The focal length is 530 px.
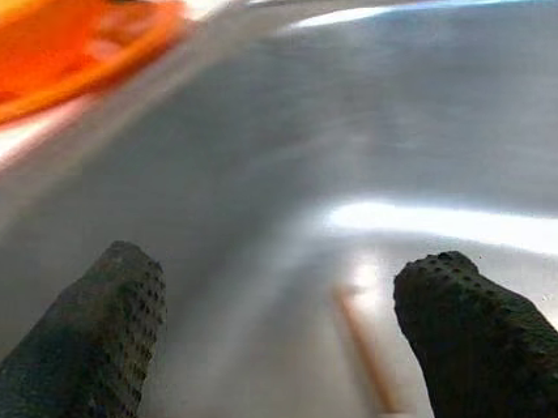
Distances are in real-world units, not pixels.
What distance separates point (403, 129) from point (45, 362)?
0.338 meters

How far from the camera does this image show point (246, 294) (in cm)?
36.6

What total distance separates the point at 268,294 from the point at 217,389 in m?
0.082

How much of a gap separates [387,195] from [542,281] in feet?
0.391

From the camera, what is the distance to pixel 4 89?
1.062 ft

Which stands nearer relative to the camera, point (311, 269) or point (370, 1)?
point (370, 1)

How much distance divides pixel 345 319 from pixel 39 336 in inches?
12.35

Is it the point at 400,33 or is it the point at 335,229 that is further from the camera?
the point at 335,229

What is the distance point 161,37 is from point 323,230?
0.592ft

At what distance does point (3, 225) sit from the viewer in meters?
0.220

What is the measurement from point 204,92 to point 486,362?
0.923 ft

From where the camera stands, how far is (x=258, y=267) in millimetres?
379

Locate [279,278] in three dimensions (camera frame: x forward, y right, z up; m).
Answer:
(0.383, 0.000, -0.051)

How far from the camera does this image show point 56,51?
0.318 m

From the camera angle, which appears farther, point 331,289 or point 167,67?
point 331,289

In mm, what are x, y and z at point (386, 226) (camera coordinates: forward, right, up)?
(401, 81, -14)

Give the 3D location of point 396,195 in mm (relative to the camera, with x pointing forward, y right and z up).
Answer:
(398, 87, 10)

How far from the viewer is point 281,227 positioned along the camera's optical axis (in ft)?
1.289

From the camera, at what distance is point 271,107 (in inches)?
14.16

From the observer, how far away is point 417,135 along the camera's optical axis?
0.370 metres

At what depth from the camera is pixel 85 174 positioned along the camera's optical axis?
0.854 feet
